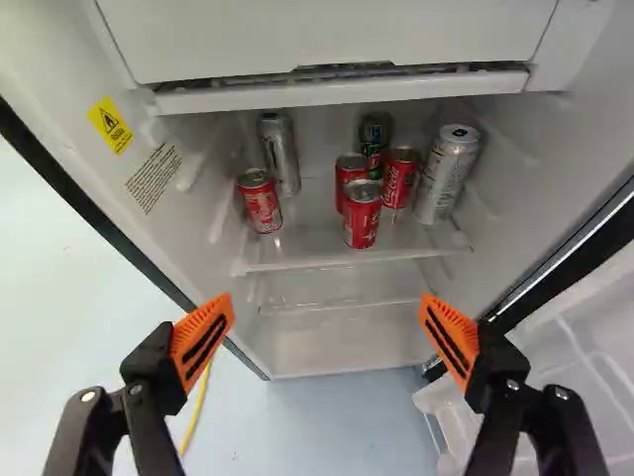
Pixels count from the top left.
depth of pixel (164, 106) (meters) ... 0.209
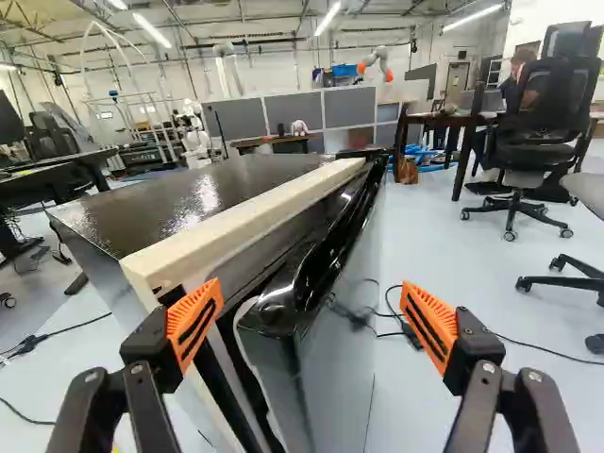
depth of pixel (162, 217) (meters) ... 0.259
